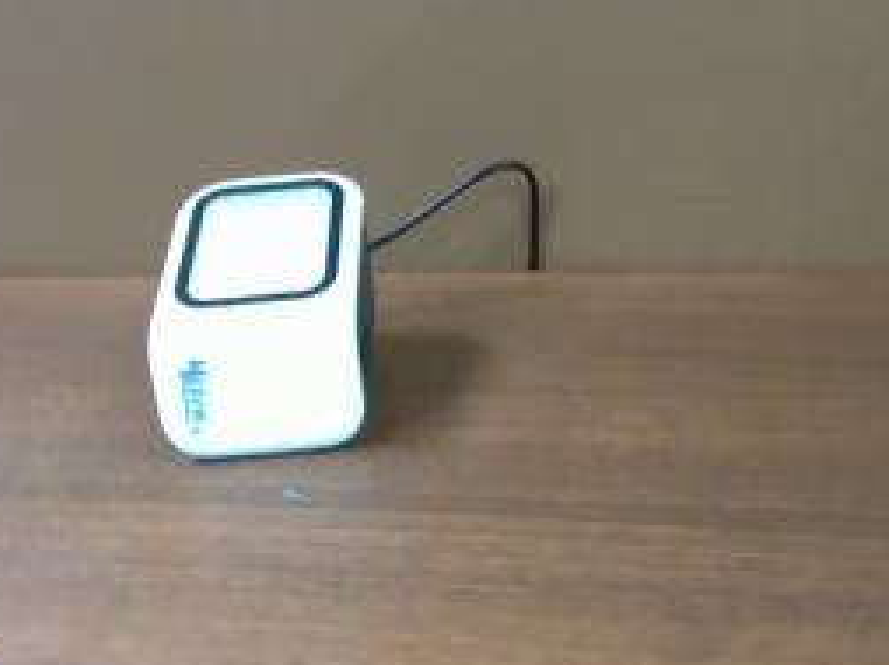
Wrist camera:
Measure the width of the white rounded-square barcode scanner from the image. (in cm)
about 9.2 cm

